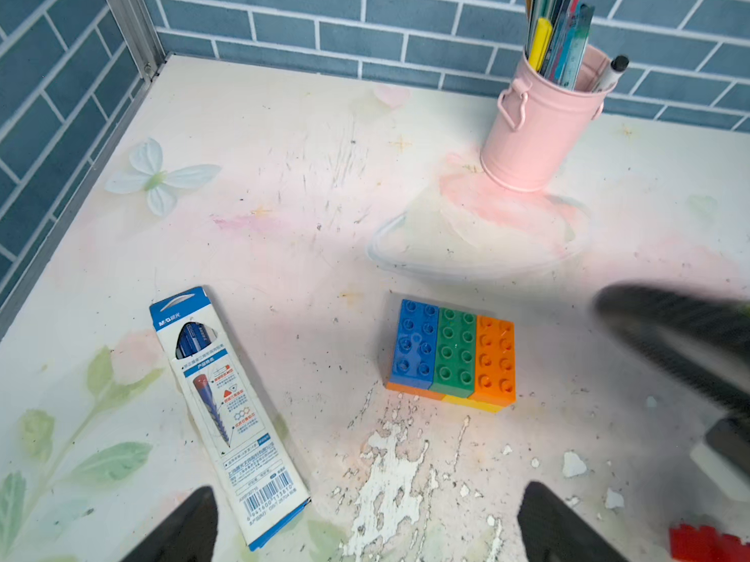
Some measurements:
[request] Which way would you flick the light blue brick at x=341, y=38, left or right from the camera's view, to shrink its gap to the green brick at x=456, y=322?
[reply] Right.
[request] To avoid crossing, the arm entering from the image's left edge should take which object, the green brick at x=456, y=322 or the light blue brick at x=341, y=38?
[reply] The light blue brick.
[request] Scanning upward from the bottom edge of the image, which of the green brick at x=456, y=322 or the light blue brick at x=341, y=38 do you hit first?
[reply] The green brick.
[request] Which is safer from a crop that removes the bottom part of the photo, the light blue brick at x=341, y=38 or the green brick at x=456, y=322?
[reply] The light blue brick.
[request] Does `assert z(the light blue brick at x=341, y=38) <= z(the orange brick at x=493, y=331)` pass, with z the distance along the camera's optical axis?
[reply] No.
